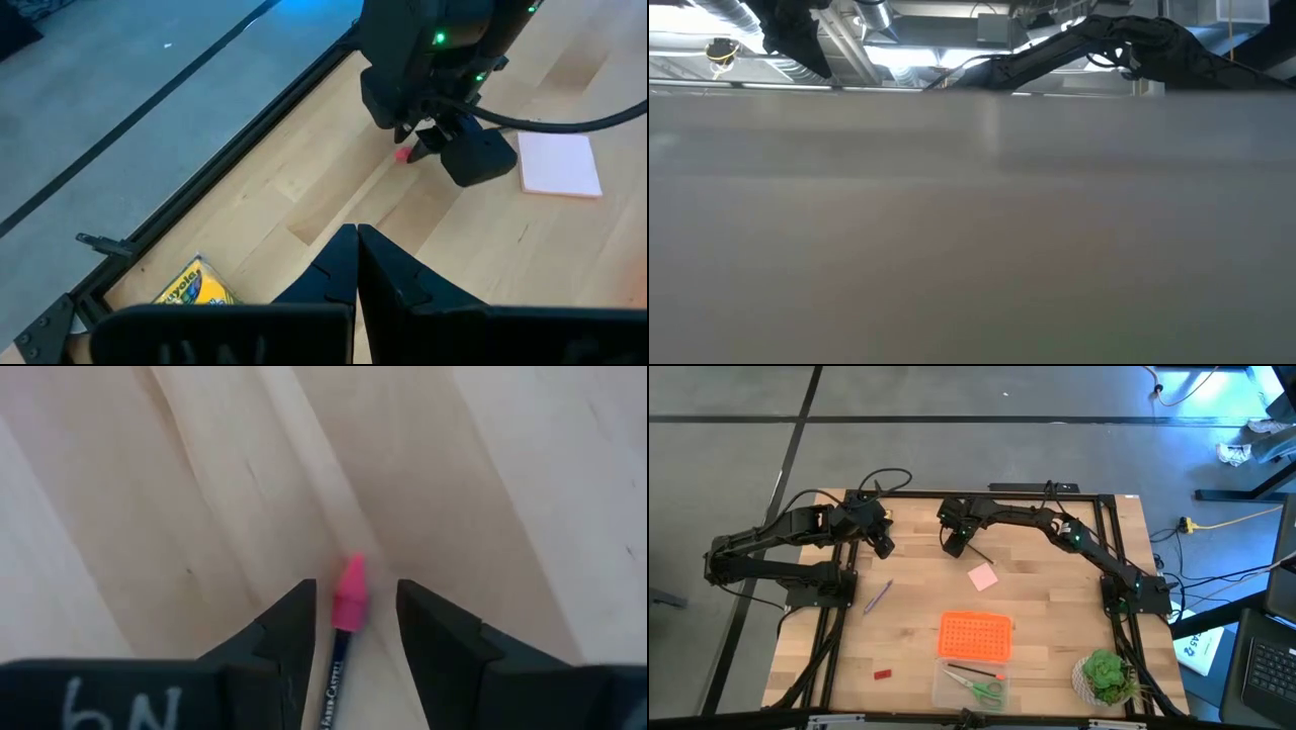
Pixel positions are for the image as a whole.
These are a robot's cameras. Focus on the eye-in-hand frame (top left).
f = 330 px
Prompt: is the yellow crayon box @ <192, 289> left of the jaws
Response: yes

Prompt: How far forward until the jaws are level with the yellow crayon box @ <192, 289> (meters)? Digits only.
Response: 0.173

